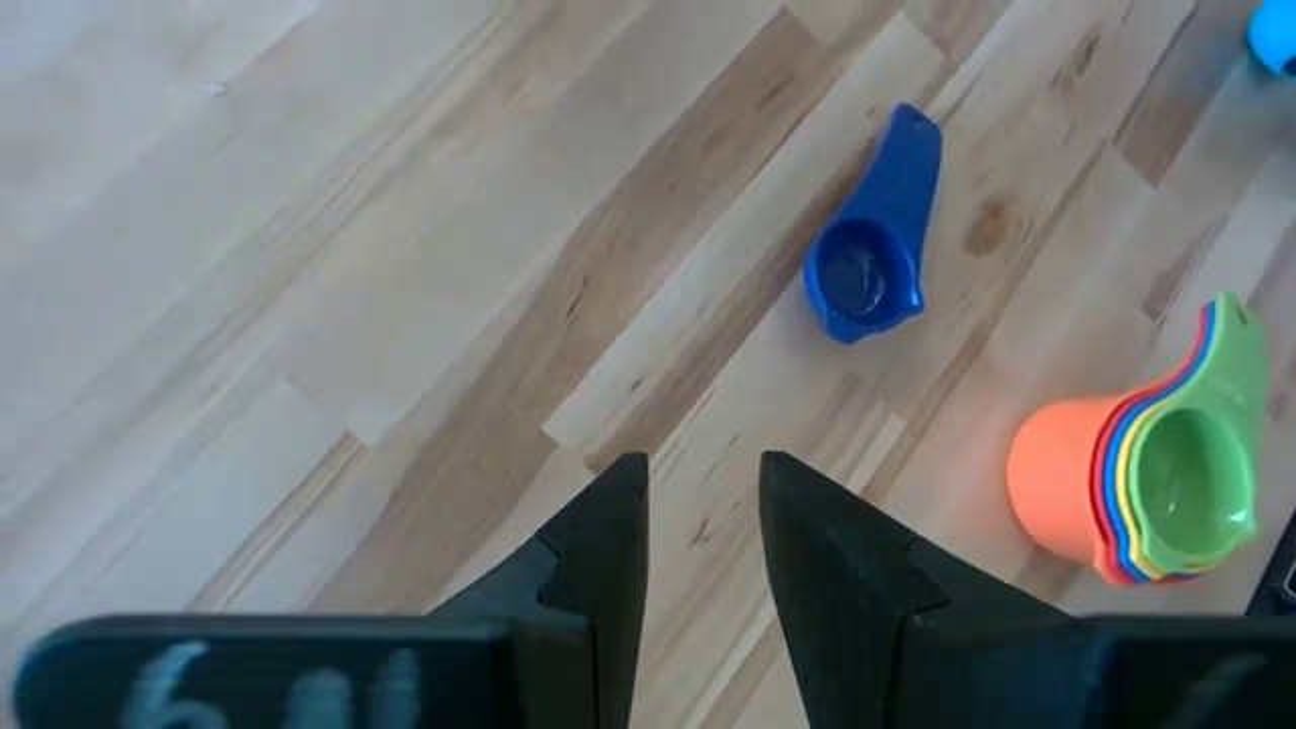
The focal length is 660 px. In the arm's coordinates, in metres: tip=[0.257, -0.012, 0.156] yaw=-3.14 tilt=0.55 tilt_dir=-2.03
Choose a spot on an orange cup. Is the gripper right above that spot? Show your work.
Orange cup: pixel (1049, 456)
Going straight down, the gripper lands at: (570, 470)
Gap right in the image ≈ 0.212 m
Gap up in the image ≈ 0.006 m
Image right, in the arm's axes = (cos(yaw), sin(yaw)) = (cos(-3.14), sin(-3.14)) = (-1.000, -0.002)
Image up, in the arm's axes = (-sin(yaw), cos(yaw)) = (0.002, -1.000)
Move = gap right * image right + gap up * image up = 0.212 * (-1.000, -0.002) + 0.006 * (0.002, -1.000) = (-0.212, -0.006) m
New position = tip + move = (0.257, -0.012) + (-0.212, -0.006) = (0.045, -0.018) m
Length of the move = sqrt((-0.212)^2 + (-0.006)^2) = 0.212 m
Lined up (within 0.02 m)? 0.212 >= 0.02, so no
